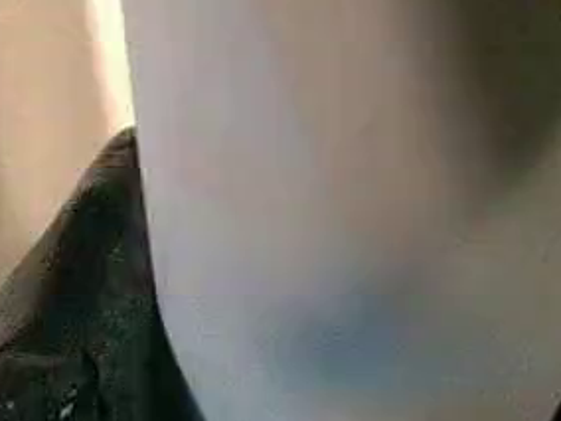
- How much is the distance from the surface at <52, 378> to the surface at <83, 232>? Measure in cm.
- roughly 1.7 cm
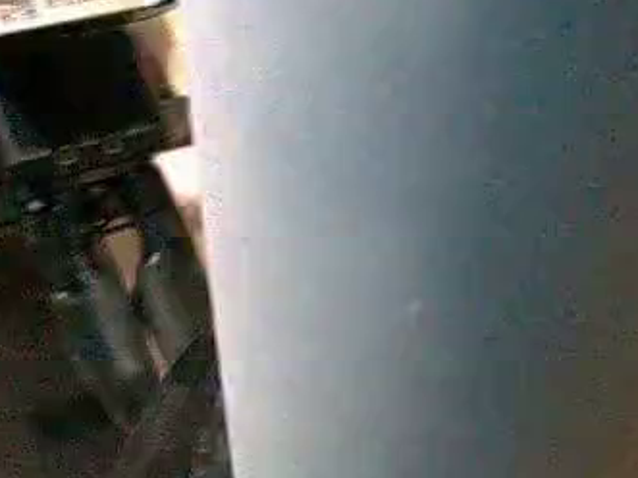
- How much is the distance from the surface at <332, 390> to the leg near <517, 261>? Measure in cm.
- roughly 1.8 cm
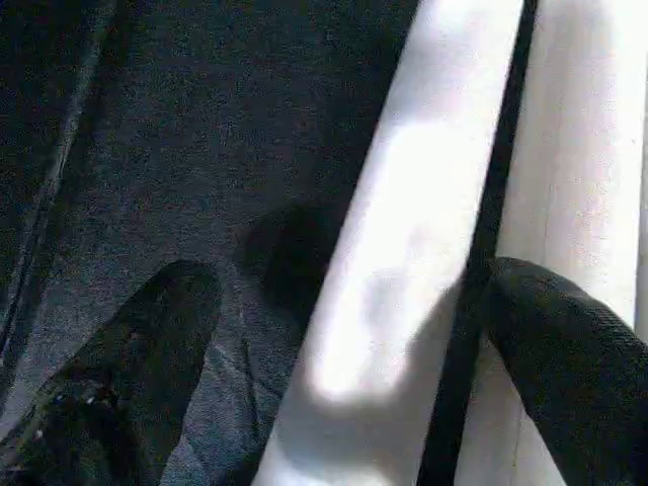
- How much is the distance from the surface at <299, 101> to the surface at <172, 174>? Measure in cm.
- roughly 5.6 cm
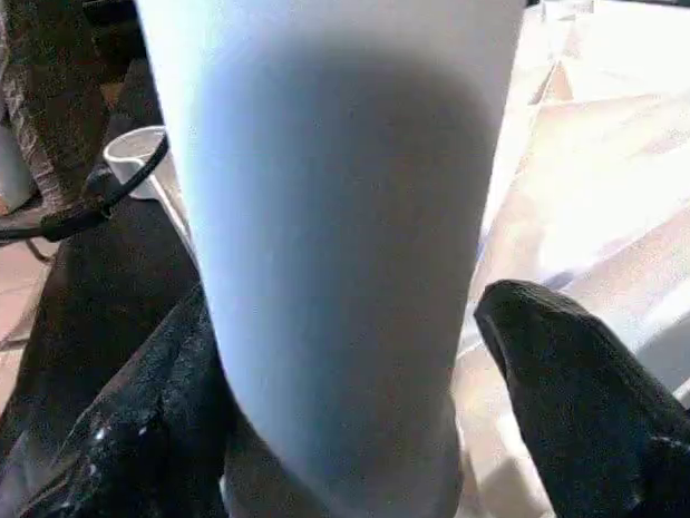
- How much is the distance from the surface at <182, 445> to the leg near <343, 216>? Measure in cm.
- roughly 4.0 cm
